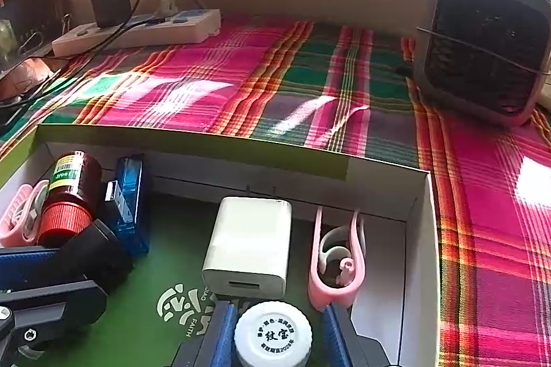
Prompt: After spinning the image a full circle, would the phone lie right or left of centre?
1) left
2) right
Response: 1) left

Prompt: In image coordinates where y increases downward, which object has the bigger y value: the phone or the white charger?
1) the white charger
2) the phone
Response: 1) the white charger

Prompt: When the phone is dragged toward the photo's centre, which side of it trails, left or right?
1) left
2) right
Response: 1) left

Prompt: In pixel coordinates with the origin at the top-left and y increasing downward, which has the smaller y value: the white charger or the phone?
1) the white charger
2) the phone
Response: 2) the phone

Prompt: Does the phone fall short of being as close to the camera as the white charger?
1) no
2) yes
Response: 2) yes

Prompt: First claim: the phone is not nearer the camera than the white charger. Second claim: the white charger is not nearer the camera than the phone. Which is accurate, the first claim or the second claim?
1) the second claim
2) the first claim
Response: 2) the first claim

